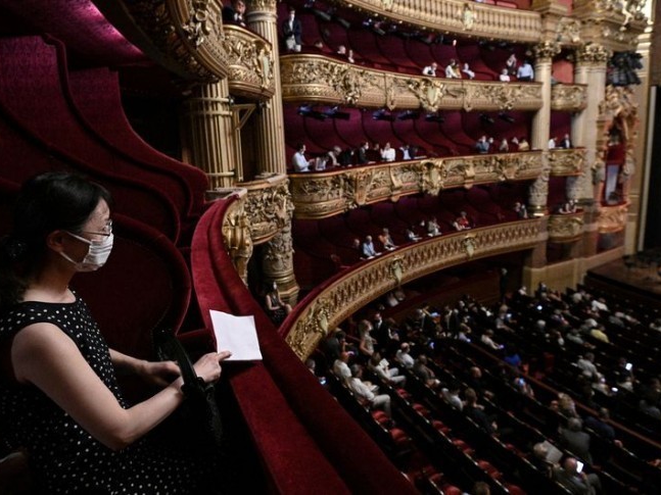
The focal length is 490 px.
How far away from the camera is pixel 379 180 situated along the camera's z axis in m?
8.83

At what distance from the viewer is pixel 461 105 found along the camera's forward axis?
10.8 meters

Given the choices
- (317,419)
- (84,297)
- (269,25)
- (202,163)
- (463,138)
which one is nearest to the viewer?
(317,419)

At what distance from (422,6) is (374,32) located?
40.8 inches

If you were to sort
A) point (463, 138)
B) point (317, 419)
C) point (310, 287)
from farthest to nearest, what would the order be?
point (463, 138), point (310, 287), point (317, 419)

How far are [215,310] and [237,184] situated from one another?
4.09 meters

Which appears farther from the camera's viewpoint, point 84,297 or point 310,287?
point 310,287

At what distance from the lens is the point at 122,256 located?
148cm

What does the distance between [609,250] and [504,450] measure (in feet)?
40.0

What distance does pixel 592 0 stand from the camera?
1232cm

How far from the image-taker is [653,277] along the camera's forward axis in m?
12.4

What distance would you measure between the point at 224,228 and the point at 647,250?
15574 mm

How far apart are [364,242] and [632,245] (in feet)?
34.7

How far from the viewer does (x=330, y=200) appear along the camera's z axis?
7.55 metres

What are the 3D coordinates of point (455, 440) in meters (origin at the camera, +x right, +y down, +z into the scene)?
(1.19, 1.85, 4.69)

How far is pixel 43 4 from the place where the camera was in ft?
7.55

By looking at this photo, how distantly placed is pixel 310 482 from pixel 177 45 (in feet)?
8.45

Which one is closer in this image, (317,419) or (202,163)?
(317,419)

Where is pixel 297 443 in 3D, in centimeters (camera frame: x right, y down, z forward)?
(-6, 34, 85)

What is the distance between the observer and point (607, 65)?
519 inches

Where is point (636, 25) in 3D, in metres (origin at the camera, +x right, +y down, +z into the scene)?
(8.27, -6.01, 13.27)

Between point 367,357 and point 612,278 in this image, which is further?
point 612,278

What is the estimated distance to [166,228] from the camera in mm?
2605
